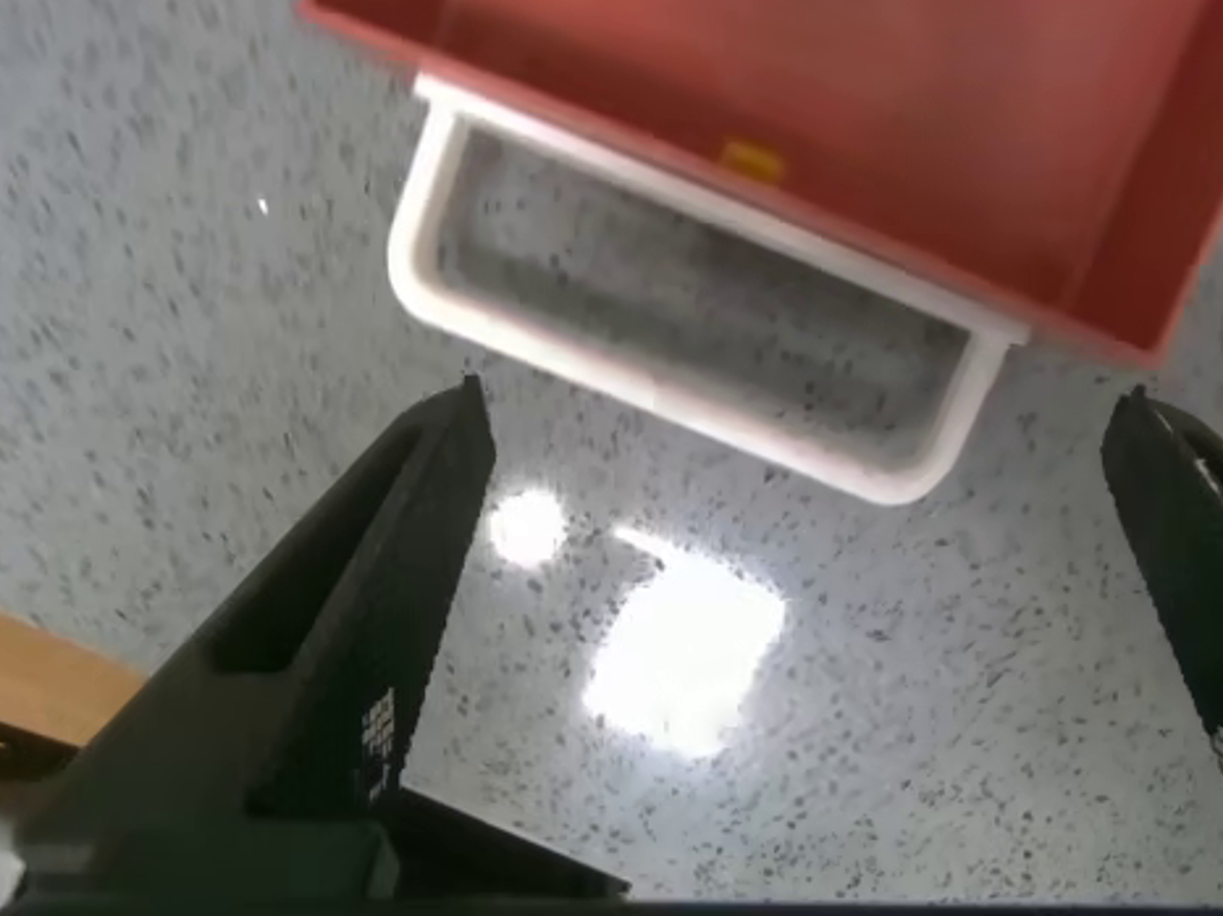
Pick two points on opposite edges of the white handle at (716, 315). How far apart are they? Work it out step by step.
Real size ≈ 14.8 cm
Endpoints: (402, 190), (972, 418)
Size in pixels = sqrt((972 - 402)^2 + (418 - 190)^2) = 614 px
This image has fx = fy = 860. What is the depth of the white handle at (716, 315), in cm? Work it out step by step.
Depth = focal length * real size / size in pixels = 860 * 14.8 / 614 = 20.7 cm
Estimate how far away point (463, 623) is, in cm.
25.9
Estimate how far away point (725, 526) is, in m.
0.254
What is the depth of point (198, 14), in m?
0.232
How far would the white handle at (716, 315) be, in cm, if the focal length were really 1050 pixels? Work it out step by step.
Depth = focal length * real size / size in pixels = 1050 * 14.8 / 614 = 25.3 cm
